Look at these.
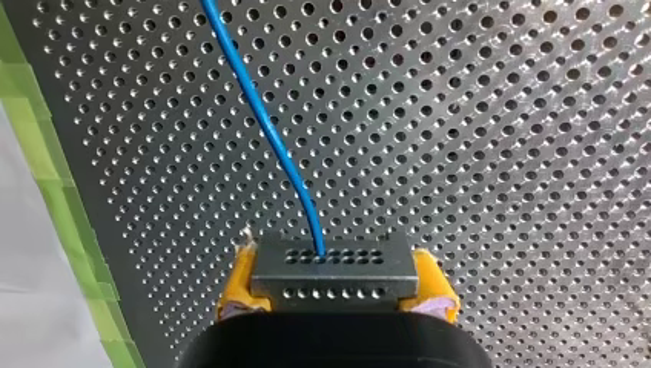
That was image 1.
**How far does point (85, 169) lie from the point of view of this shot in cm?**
42.3 cm or so.

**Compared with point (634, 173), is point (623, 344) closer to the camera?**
No.

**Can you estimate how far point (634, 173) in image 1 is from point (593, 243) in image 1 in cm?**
My estimate is 6.9 cm.

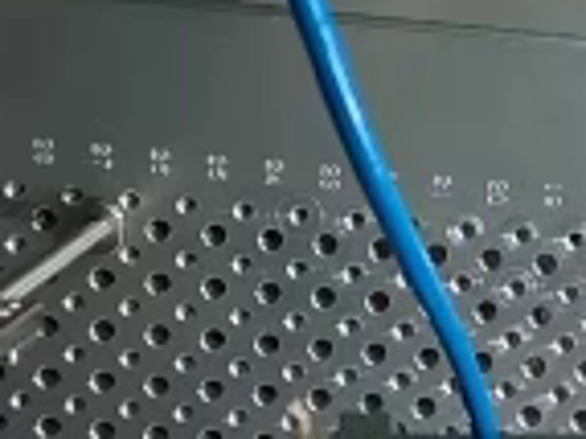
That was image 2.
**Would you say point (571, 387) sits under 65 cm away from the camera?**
Yes.

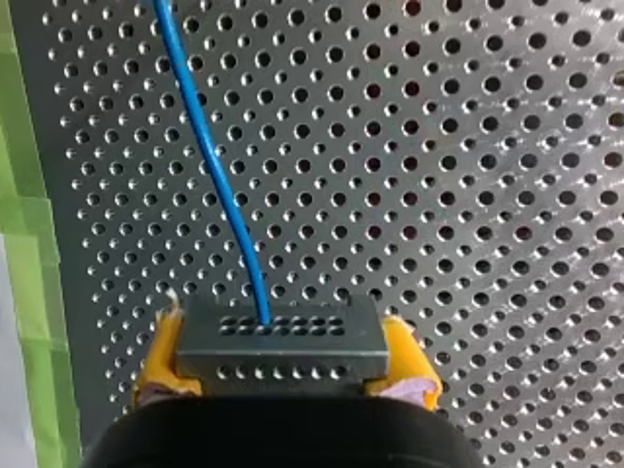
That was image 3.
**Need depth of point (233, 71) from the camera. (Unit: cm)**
Depth: 33.3 cm.

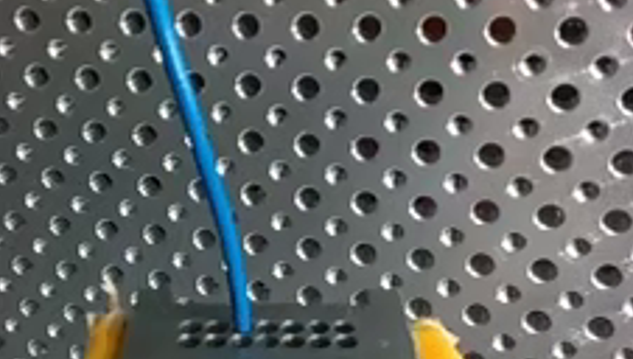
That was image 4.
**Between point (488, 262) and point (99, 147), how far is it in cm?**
About 14.6 cm apart.

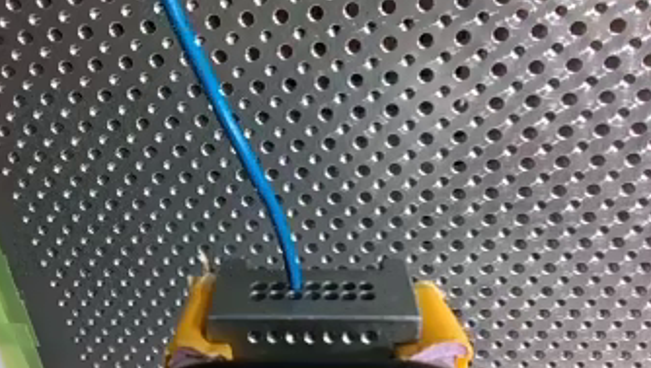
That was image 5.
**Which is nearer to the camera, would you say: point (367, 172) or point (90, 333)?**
The closer one is point (367, 172).

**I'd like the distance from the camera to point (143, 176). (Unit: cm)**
40.1 cm from the camera.

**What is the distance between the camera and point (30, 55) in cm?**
Looks like 36.6 cm.

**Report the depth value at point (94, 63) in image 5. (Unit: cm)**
Roughly 36.8 cm.

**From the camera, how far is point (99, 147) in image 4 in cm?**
I'd say 30.8 cm.

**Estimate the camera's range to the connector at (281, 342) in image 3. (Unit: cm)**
Maybe 11.4 cm.

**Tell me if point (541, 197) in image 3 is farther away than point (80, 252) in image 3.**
No.

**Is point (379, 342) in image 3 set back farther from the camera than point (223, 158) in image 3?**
No.

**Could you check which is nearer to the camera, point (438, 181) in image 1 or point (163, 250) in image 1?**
Point (438, 181) in image 1 is closest.

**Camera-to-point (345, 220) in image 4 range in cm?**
The depth is 29.9 cm.

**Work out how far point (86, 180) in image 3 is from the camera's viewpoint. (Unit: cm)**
Its depth is about 37.1 cm.

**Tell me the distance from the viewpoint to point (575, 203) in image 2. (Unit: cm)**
About 43.3 cm.

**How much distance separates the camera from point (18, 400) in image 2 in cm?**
Maybe 48.7 cm.

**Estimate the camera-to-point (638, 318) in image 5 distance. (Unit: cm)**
Approximately 41.7 cm.

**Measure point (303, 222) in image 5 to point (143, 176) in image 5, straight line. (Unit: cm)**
About 11.5 cm, straight-line.

